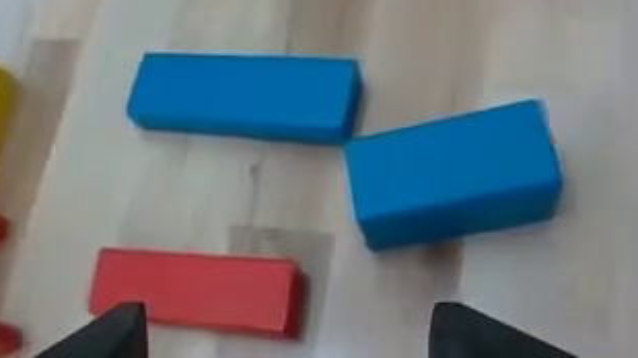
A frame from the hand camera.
If the picture loses rows of pixels from its top, does the blue block @ (455, 175) outlast the red block @ (208, 291)?
[a] no
[b] yes
Answer: a
If you swept your eyes down from the top edge of the picture, which of the blue block @ (455, 175) or the red block @ (208, 291) would you come to first?
[a] the red block
[b] the blue block
Answer: b
To hold on to the red block @ (208, 291) for as long as possible while panning, which way should the camera go, right or left?
[a] right
[b] left
Answer: b
Tapping the red block @ (208, 291) on its right side as the camera sees it: will that move the red block @ (208, 291) away from the blue block @ (455, 175)?
[a] yes
[b] no
Answer: a
Viewed in portrait after a clockwise quarter-turn, does the blue block @ (455, 175) lie toward the bottom or top?
[a] top
[b] bottom
Answer: b
